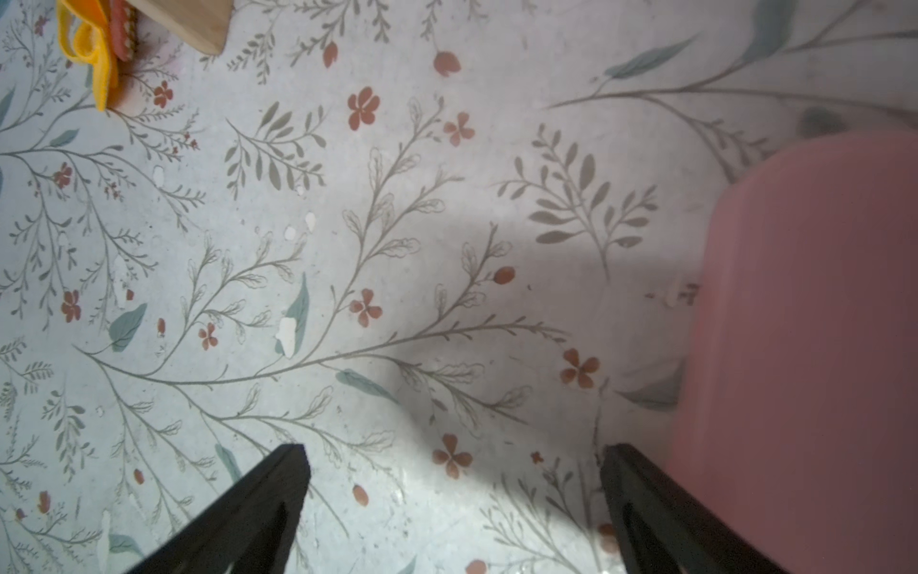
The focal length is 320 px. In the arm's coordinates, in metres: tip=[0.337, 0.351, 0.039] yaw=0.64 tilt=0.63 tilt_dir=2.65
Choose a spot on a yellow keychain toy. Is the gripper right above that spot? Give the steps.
Yellow keychain toy: at (91, 50)
Where the gripper would land: (474, 438)
Offset right in the picture: about -0.216 m
Offset up in the picture: about 0.176 m
Picture right, in the arm's axes = (cos(yaw), sin(yaw)) = (cos(0.64), sin(0.64)) = (0.802, 0.597)
Picture up, in the arm's axes = (-sin(yaw), cos(yaw)) = (-0.597, 0.802)
Move = offset right * picture right + offset up * picture up = -0.216 * (0.802, 0.597) + 0.176 * (-0.597, 0.802) = (-0.278, 0.012) m
New position = tip + move = (0.337, 0.351) + (-0.278, 0.012) = (0.059, 0.363) m
Length of the move = sqrt((-0.278)^2 + 0.012^2) = 0.278 m
Lined up (within 0.02 m)? 0.278 >= 0.02, so no
